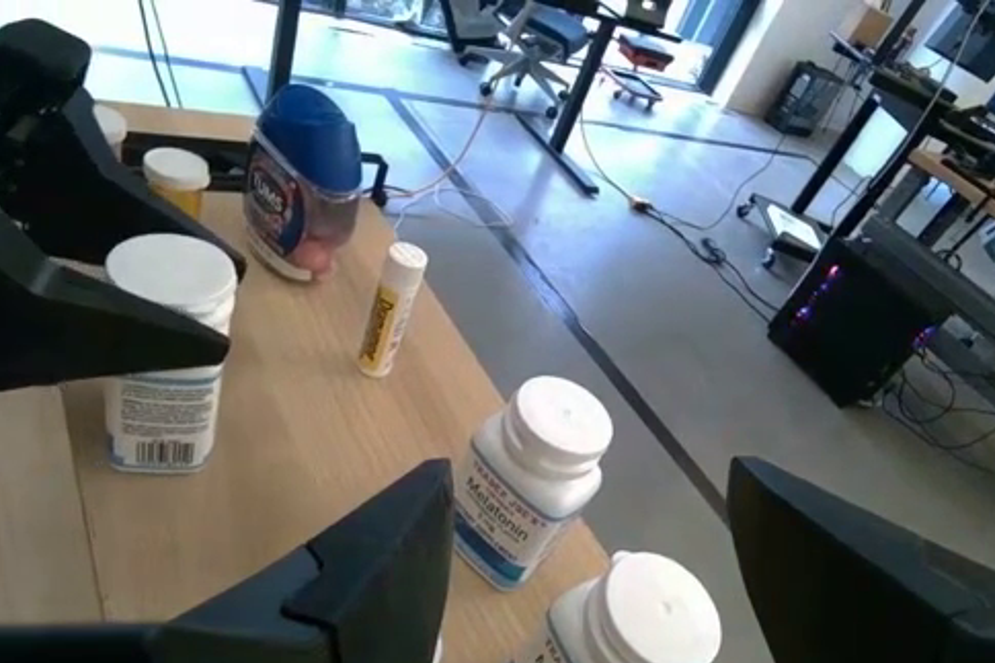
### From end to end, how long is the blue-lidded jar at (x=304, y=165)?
3.8 in

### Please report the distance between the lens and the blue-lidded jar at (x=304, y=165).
12.7 in

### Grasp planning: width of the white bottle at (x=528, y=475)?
1.9 in

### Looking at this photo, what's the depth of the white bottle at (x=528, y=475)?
9.5 in

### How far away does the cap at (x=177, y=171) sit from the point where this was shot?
11.8 in

